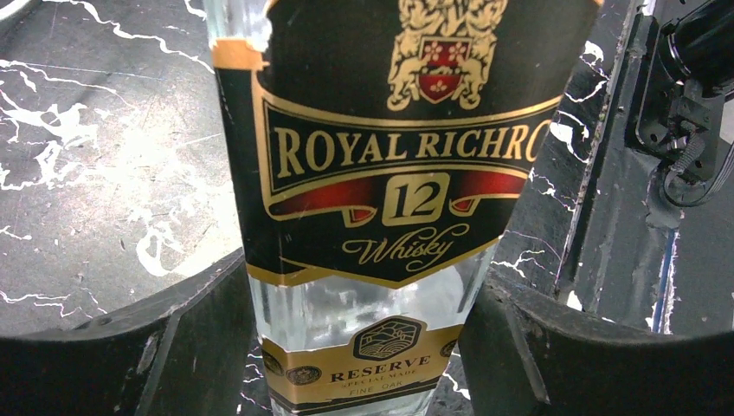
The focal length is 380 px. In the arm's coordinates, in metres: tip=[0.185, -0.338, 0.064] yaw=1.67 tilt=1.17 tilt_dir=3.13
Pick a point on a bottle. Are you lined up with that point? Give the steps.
Bottle: at (390, 95)
Spot straight below the gripper: (354, 256)
Offset right in the image ≈ -0.017 m (measured in the arm's xy plane; from this camera angle, the point appears right of the landing spot)
Offset up in the image ≈ 0.007 m
Image right, in the arm's axes = (cos(yaw), sin(yaw)) = (cos(1.67), sin(1.67)) = (-0.099, 0.995)
Image up, in the arm's axes = (-sin(yaw), cos(yaw)) = (-0.995, -0.099)
Move = offset right × image right + offset up × image up = -0.017 × (-0.099, 0.995) + 0.007 × (-0.995, -0.099) = (-0.005, -0.018) m
New position = tip + move = (0.185, -0.338) + (-0.005, -0.018) = (0.180, -0.356) m
Length of the move = √((-0.005)² + (-0.018)²) = 0.019 m
Lined up (within 0.02 m)? 0.019 < 0.02, so yes
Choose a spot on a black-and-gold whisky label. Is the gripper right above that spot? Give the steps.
Black-and-gold whisky label: at (389, 366)
Spot straight below the gripper: (354, 256)
Offset right in the image ≈ -0.002 m
Offset up in the image ≈ -0.036 m
Image right, in the arm's axes = (cos(yaw), sin(yaw)) = (cos(1.67), sin(1.67)) = (-0.099, 0.995)
Image up, in the arm's axes = (-sin(yaw), cos(yaw)) = (-0.995, -0.099)
Move = offset right × image right + offset up × image up = -0.002 × (-0.099, 0.995) + (-0.036) × (-0.995, -0.099) = (0.036, 0.002) m
New position = tip + move = (0.185, -0.338) + (0.036, 0.002) = (0.221, -0.336) m
Length of the move = √(0.036² + 0.002²) = 0.036 m
Lined up (within 0.02 m)? 0.036 ≥ 0.02, so no
